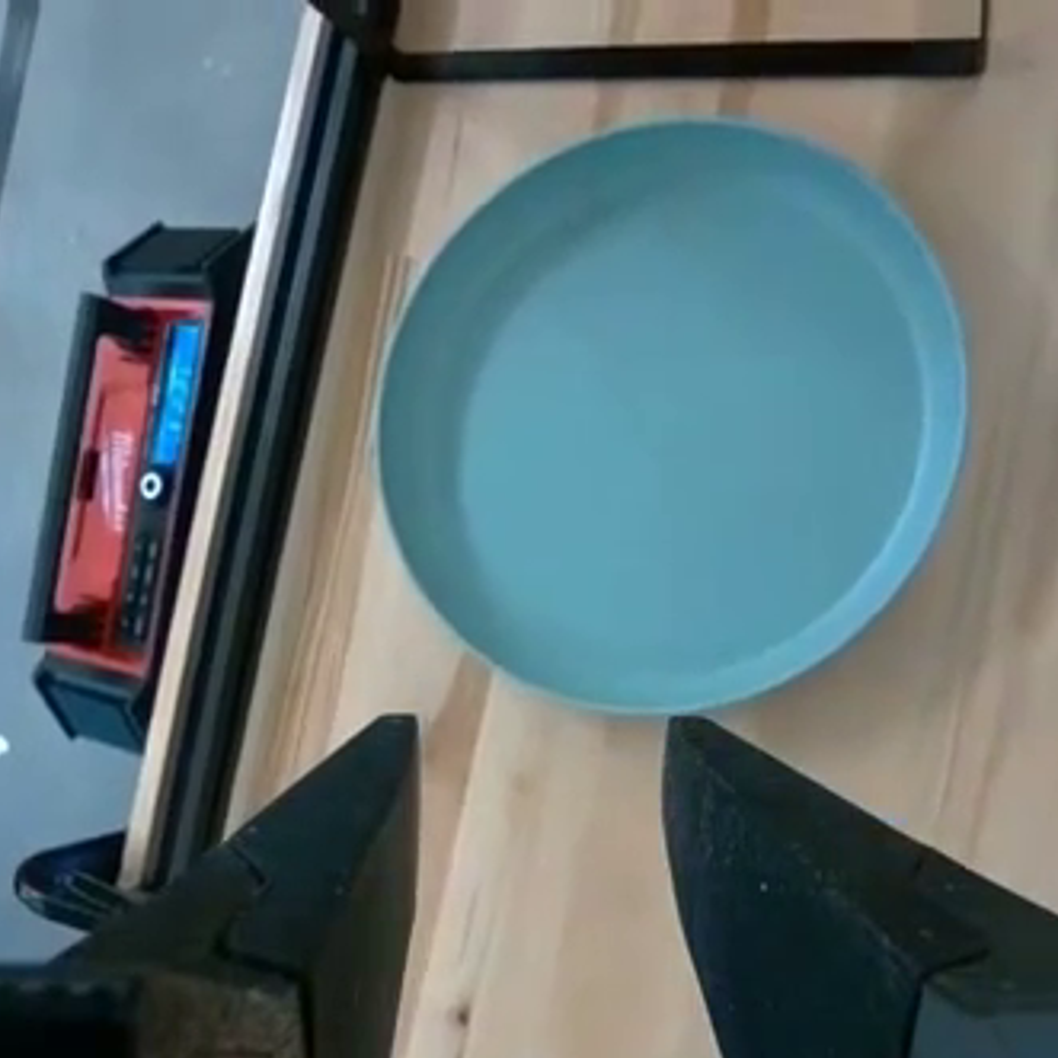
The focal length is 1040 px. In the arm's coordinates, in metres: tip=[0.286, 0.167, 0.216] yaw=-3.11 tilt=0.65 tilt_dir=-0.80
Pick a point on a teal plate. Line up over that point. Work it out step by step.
Teal plate: pixel (669, 413)
Spot straight below the gripper: (844, 726)
Gap right in the image: about -0.048 m
Gap up in the image: about 0.101 m
Image right, in the arm's axes = (cos(yaw), sin(yaw)) = (cos(-3.11), sin(-3.11)) = (-1.000, -0.032)
Image up, in the arm's axes = (-sin(yaw), cos(yaw)) = (0.032, -1.000)
Move = gap right * image right + gap up * image up = -0.048 * (-1.000, -0.032) + 0.101 * (0.032, -1.000) = (0.051, -0.099) m
New position = tip + move = (0.286, 0.167) + (0.051, -0.099) = (0.337, 0.068) m
Distance to move = sqrt(0.051^2 + (-0.099)^2) = 0.111 m
Lined up before moving (within 0.02 m)? 0.111 >= 0.02, so no
